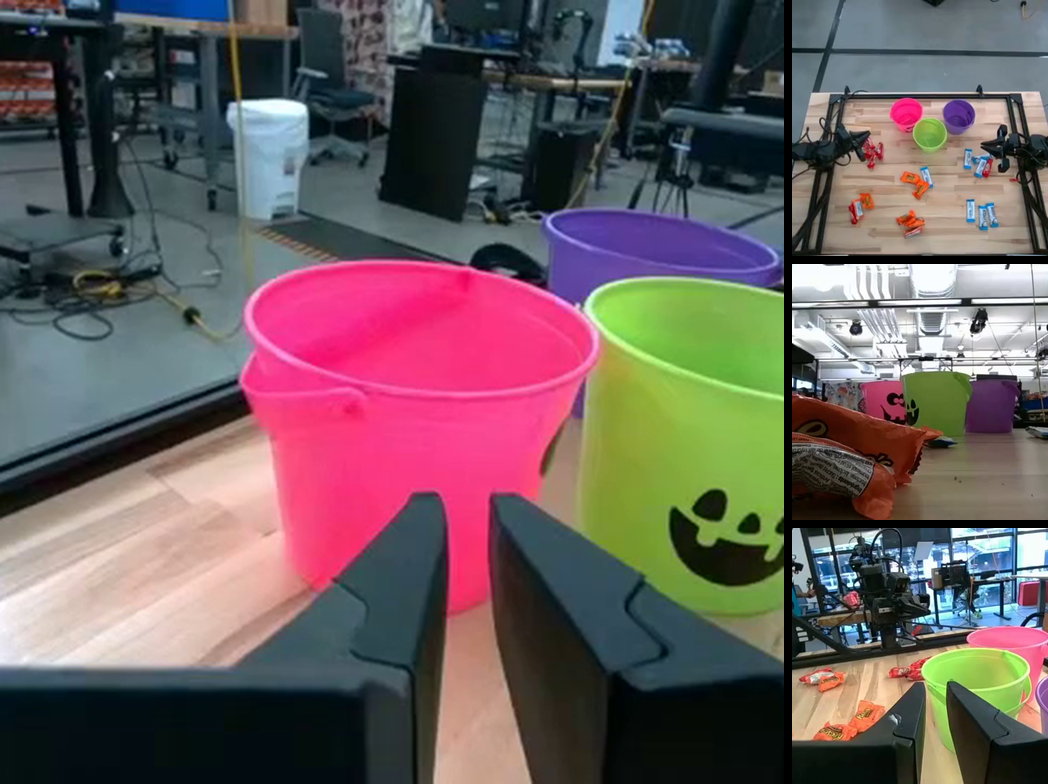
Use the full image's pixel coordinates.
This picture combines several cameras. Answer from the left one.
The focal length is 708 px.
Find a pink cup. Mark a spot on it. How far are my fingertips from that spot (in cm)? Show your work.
Where the fingertips would meet: pixel (469, 522), depth ≈ 11.0 cm
Pink cup: pixel (410, 404), depth ≈ 23.0 cm
Ahead = object depth - fingertip depth = 23.0 - 11.0 = 12.0 cm
Right of the fingertips ≈ -0.8 cm
Down from the fingertips ≈ -1.7 cm
Total distance = √(ahead² + right² + down²) = √(12.0² + (-0.8)² + (-1.7)²) = 12.1 cm
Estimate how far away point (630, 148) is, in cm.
573.7
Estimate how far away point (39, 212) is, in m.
3.457
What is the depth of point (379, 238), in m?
4.007
